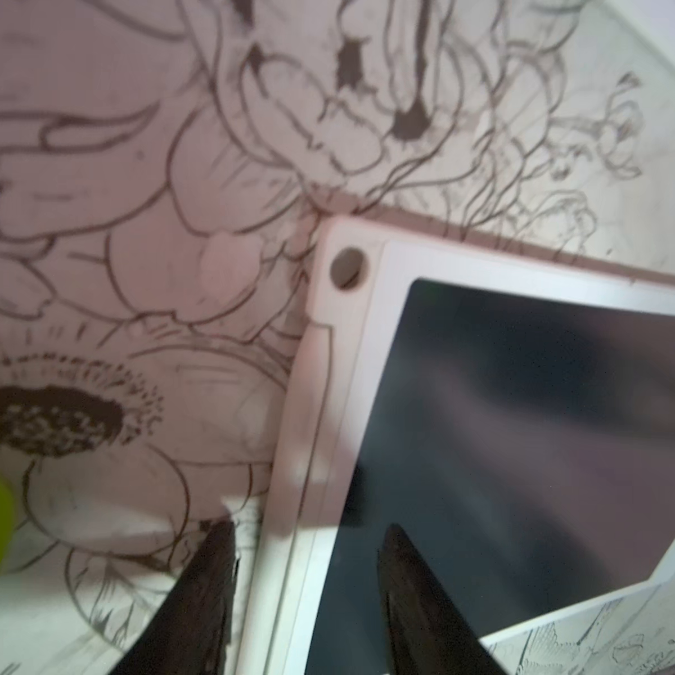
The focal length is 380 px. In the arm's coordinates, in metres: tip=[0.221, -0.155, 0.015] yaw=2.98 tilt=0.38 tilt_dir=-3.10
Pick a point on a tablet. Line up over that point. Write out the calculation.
Tablet: at (535, 411)
Going straight down, the gripper lands at: (306, 536)
Offset right in the picture ≈ 0.074 m
Offset up in the picture ≈ 0.018 m
Picture right, in the arm's axes = (cos(yaw), sin(yaw)) = (cos(2.98), sin(2.98)) = (-0.987, 0.161)
Picture up, in the arm's axes = (-sin(yaw), cos(yaw)) = (-0.161, -0.987)
Move = offset right * picture right + offset up * picture up = 0.074 * (-0.987, 0.161) + 0.018 * (-0.161, -0.987) = (-0.076, -0.006) m
Goal = tip + move = (0.221, -0.155) + (-0.076, -0.006) = (0.145, -0.161) m
Distance to move = sqrt((-0.076)^2 + (-0.006)^2) = 0.076 m
Lined up to begin with (within 0.02 m)? 0.076 >= 0.02, so no
